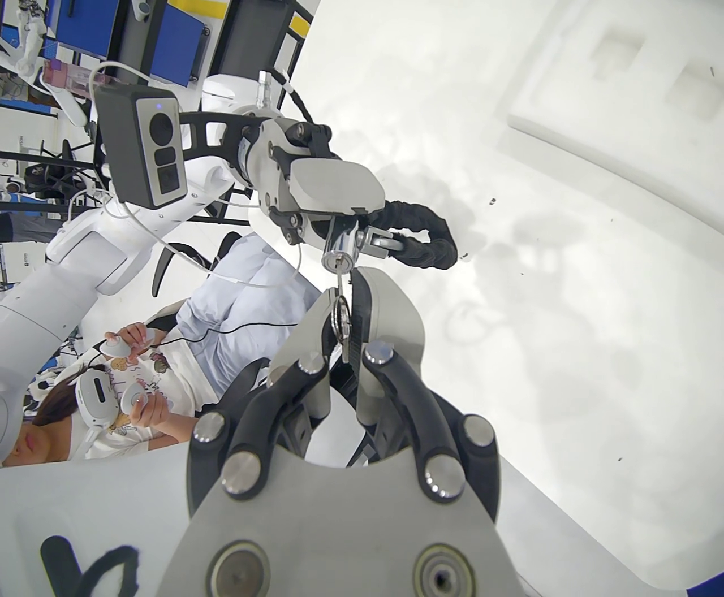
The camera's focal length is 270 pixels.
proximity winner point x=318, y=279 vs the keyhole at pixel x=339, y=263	keyhole at pixel x=339, y=263
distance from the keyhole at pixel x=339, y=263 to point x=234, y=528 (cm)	12
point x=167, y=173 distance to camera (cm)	17
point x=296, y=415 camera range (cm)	7
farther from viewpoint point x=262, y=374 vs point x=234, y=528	point x=262, y=374
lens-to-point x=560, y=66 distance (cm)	28
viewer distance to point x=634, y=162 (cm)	26
